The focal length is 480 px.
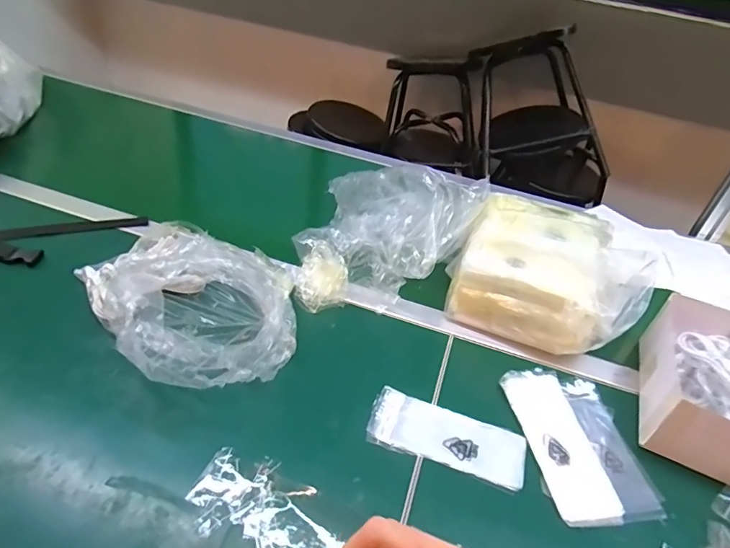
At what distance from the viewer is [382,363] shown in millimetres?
611

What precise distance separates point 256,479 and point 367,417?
13.7 centimetres

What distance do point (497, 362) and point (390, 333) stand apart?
0.146 metres

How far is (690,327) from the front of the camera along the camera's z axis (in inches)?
25.20

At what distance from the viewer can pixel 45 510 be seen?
0.442 meters

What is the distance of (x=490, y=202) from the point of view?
0.751m

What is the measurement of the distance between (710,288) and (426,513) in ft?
2.273

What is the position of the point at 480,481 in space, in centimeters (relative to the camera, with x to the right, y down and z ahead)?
(12.2, 21.9, 51.0)

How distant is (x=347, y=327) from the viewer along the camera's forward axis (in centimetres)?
65.8

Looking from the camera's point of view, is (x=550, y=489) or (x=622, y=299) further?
(x=622, y=299)

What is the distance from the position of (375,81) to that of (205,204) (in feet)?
3.192

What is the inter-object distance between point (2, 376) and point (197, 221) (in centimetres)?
172.9

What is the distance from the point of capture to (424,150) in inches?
66.78

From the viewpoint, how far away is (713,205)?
928mm

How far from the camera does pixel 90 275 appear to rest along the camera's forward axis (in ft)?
2.102

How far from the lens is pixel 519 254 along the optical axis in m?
0.650

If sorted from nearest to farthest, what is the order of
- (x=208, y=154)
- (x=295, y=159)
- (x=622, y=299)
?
(x=622, y=299) < (x=208, y=154) < (x=295, y=159)

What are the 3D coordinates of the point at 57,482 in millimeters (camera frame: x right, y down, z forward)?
(-296, 200, 462)

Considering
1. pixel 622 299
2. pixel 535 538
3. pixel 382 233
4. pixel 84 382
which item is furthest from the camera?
pixel 382 233

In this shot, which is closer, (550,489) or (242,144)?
(550,489)

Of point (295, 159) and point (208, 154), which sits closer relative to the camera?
point (208, 154)

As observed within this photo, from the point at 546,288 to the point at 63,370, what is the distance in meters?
0.591

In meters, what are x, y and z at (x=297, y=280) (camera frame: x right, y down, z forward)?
(-0.099, 0.010, 0.700)
